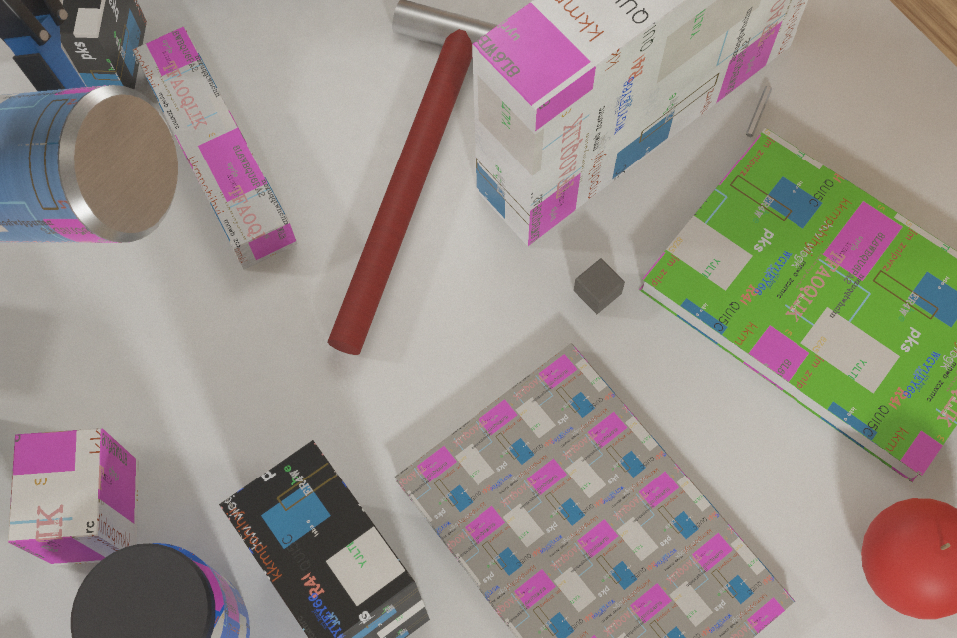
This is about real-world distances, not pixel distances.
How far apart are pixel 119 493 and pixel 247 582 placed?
4.08 inches

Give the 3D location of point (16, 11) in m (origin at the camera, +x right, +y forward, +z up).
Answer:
(-0.197, 0.519, 0.131)

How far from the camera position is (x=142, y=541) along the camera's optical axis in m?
0.825

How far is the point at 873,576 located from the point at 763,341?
0.175 meters

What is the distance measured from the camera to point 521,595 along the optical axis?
2.606 ft

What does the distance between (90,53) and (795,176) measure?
1.715ft

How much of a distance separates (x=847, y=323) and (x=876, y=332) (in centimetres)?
2.1

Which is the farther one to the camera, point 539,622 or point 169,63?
point 169,63

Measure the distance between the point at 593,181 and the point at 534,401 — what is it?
0.556 feet

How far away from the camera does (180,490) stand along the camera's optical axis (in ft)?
2.748

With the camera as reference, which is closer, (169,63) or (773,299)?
(773,299)

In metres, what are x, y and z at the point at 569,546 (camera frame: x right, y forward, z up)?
(0.060, 0.805, -0.151)

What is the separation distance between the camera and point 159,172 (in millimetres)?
526

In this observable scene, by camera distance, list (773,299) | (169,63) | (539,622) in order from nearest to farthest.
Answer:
(539,622) → (773,299) → (169,63)

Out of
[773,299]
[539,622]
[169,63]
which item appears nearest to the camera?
[539,622]

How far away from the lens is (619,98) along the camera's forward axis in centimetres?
79.3

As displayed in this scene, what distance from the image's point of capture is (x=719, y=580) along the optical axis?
79.6cm

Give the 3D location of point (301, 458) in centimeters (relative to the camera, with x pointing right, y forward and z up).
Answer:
(-9.9, 67.9, -7.8)

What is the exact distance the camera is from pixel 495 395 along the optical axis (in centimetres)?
86.0

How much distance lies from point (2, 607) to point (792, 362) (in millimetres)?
559

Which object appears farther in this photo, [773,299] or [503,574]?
[773,299]

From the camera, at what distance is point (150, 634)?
2.294 ft

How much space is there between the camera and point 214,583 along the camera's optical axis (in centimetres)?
72.7
